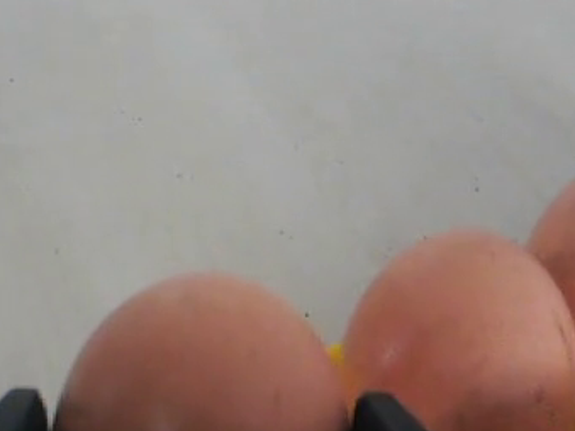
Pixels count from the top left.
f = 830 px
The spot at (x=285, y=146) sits 11 inches from the camera.
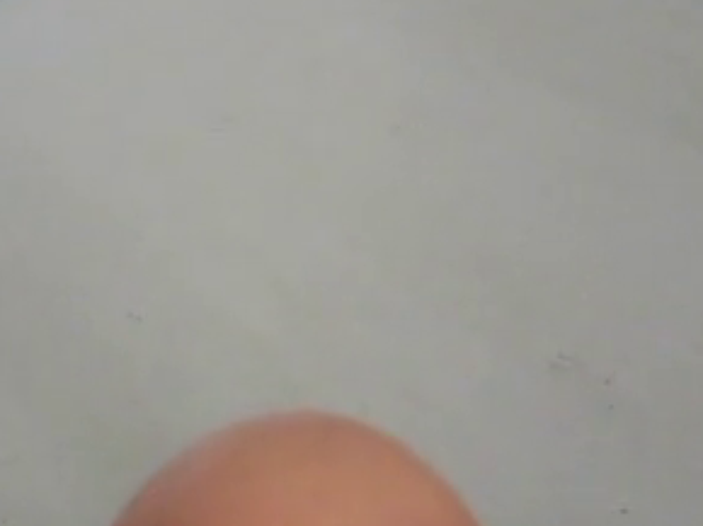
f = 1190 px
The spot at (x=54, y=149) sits 17 inches from the camera.
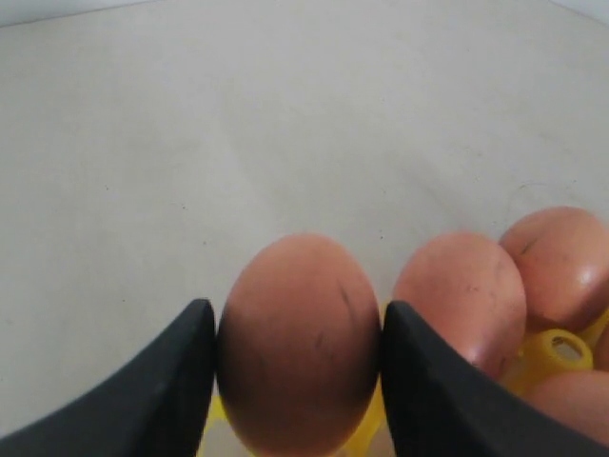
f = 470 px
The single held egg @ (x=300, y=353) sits 4 inches from the camera.
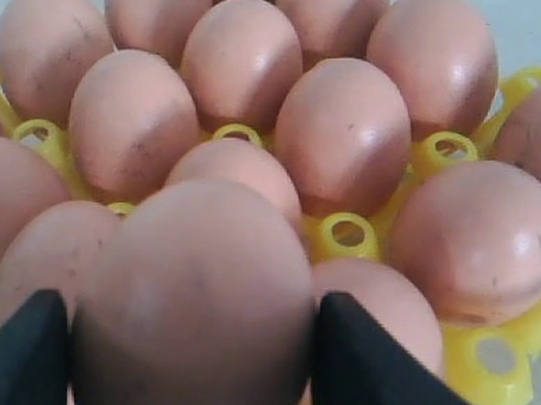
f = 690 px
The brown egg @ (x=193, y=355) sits 4 inches from the camera.
